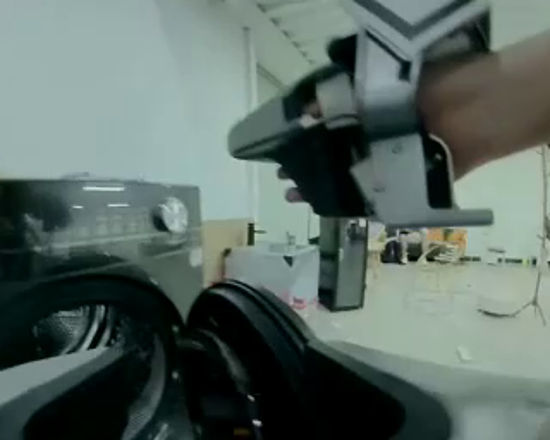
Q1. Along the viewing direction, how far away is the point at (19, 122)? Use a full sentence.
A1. The point at (19, 122) has a depth from the camera of 0.653 m.

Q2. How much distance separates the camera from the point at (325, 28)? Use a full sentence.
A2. In camera coordinates, the point at (325, 28) has a depth of 2.350 m.

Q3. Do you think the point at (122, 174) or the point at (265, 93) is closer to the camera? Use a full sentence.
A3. The nearer to the camera, of the point at (122, 174) and the point at (265, 93), is the point at (122, 174).

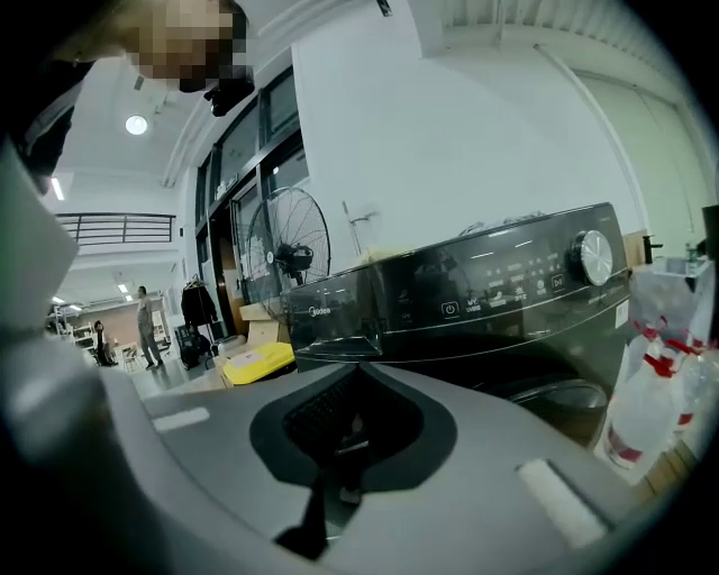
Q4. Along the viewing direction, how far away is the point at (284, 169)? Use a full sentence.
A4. The point at (284, 169) has a depth from the camera of 1.778 m.

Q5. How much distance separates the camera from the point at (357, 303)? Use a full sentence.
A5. In camera coordinates, the point at (357, 303) has a depth of 0.234 m.

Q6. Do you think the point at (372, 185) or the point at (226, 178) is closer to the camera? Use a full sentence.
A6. The nearer to the camera, of the point at (372, 185) and the point at (226, 178), is the point at (372, 185).

